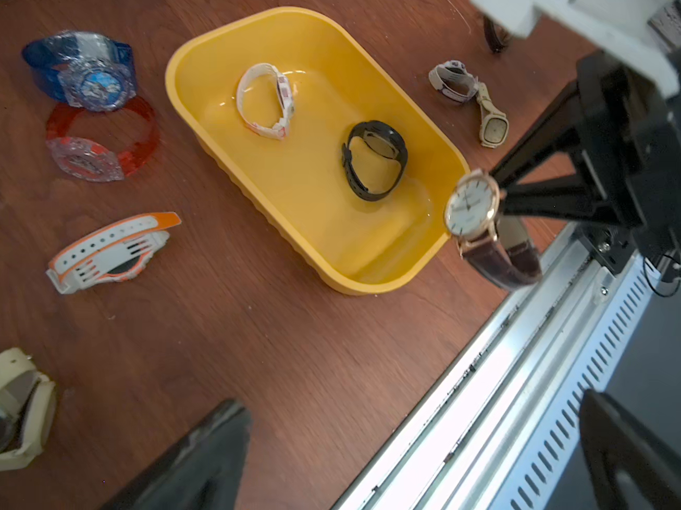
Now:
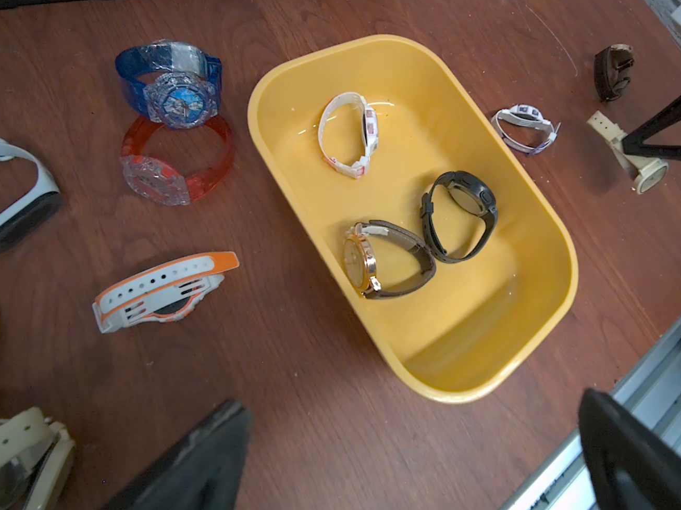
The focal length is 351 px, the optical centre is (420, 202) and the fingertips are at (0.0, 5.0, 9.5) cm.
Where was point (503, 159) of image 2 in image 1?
[405, 106]
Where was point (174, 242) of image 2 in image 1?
[114, 214]
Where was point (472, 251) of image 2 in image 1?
[391, 187]
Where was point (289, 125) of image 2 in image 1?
[209, 98]
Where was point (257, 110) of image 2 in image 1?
[175, 83]
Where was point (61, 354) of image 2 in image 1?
[22, 322]
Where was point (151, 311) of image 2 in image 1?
[105, 272]
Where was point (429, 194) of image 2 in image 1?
[346, 144]
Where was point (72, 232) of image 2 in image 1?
[9, 218]
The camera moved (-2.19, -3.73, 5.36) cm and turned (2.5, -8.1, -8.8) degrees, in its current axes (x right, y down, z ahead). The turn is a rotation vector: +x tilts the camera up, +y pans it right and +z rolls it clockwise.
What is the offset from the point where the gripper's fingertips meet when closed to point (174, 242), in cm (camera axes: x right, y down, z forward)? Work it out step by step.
In image 1: (114, 214)
Lens distortion: small
With the camera's turn undone = (114, 214) rotated by (-2.5, 8.1, 8.8) degrees = (193, 189)
Disparity in y = 189 - 242 = -53 px
Pixels from centre = 189 - 202 = -13 px
Depth = (focal length * move down - pixels from centre * move ahead) / disparity = (351 * (-3.73) - (-13) * 5.36) / (-53) = (-1309.23 - (-69.68)) / (-53) = -1239.55 / (-53) = 23.4 cm
Right of the camera ≈ -16.5 cm
Down from the camera ≈ 2.5 cm
From the fingertips = (right, down, depth) - fingertips = (-16.5, 2.5, 23.4) - (0.0, 5.0, 9.5) = (-16.5, -2.5, 13.9) cm
Between the fingers? no
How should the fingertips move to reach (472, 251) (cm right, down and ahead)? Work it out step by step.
In image 1: (391, 187)
Lens distortion: small, but non-square pixels can throw off triangulation
Depth by eye ≈ 29.0 cm
Right of the camera ≈ 4.4 cm
Down from the camera ≈ 3.8 cm
From the fingertips = (right, down, depth) - fingertips = (4.4, 3.8, 29.0) - (0.0, 5.0, 9.5) = (4.4, -1.2, 19.5) cm
Between the fingers? no
